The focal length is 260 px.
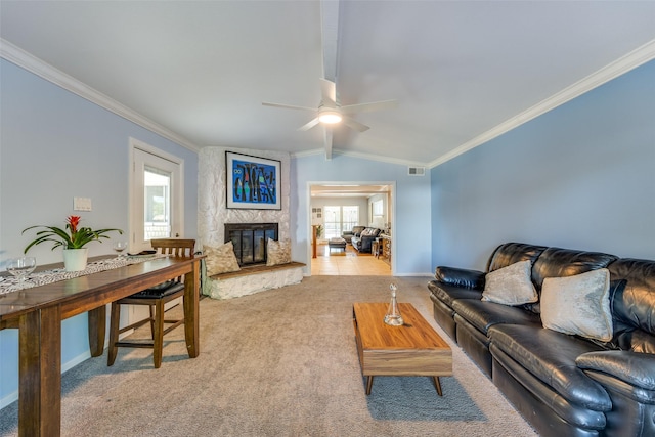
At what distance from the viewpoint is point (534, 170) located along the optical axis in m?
2.88

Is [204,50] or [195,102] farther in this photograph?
[195,102]

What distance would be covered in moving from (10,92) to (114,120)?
905 millimetres

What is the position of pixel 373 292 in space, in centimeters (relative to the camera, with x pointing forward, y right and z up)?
(439, 76, -123)

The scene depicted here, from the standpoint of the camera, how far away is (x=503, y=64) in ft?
7.12

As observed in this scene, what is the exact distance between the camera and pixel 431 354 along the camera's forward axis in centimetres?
170

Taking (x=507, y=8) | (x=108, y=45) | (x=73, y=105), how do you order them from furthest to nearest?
(x=73, y=105) → (x=108, y=45) → (x=507, y=8)

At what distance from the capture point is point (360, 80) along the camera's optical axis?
103 inches

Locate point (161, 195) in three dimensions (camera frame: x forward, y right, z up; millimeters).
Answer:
(3631, -2300, 311)

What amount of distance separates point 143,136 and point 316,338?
10.3 feet

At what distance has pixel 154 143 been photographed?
3.40m

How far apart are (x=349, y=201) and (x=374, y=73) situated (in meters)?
10.9

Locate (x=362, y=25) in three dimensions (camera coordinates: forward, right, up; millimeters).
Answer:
(1871, 252, 1378)

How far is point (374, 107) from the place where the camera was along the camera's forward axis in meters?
2.43

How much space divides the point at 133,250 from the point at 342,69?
301 cm

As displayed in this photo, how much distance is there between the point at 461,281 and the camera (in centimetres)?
296

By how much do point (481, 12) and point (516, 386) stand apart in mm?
2383

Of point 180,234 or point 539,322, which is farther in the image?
point 180,234

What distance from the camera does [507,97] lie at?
8.83 feet

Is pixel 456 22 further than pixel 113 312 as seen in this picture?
No

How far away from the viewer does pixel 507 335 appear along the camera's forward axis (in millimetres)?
1742

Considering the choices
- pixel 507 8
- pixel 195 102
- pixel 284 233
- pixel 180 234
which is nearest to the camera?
pixel 507 8

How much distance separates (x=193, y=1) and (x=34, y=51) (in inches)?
54.0
